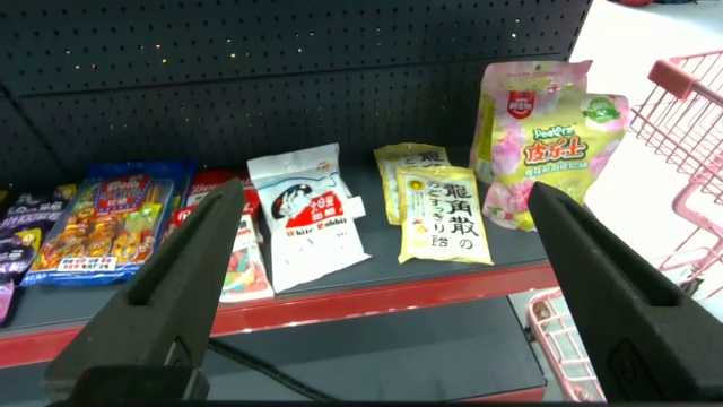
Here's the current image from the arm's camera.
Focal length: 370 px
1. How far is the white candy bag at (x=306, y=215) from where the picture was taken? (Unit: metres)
approximately 0.533 metres
